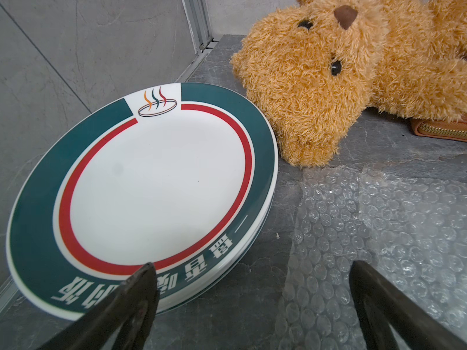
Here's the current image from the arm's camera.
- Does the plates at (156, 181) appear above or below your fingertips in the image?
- above
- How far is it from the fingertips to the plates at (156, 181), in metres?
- 0.125 metres
